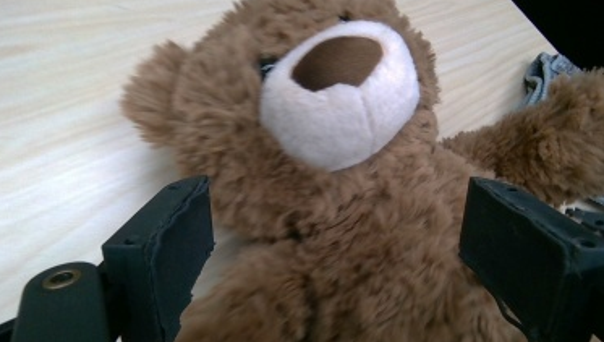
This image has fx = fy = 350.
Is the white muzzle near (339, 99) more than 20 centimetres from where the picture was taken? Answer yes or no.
No.

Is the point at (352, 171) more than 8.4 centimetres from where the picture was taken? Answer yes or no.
Yes.

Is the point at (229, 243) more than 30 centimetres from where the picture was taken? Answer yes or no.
No.

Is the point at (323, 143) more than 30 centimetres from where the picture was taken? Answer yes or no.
No.

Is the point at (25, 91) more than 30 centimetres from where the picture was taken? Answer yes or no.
No.

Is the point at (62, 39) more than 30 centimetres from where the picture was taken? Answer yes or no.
No.

